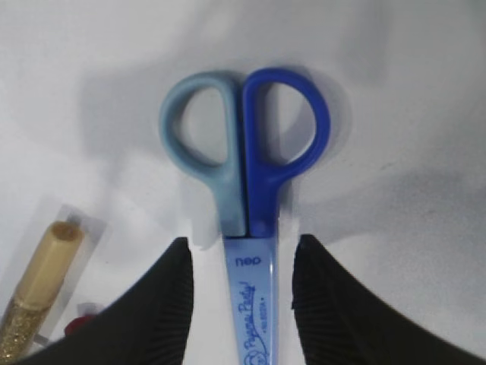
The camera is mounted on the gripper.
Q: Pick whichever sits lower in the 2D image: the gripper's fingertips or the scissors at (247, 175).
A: The gripper's fingertips.
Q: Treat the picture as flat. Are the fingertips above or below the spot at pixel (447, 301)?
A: Above.
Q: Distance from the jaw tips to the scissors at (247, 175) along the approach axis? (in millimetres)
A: About 6 mm.
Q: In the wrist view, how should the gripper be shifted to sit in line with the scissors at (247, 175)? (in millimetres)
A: 2 mm to the right and 23 mm up.
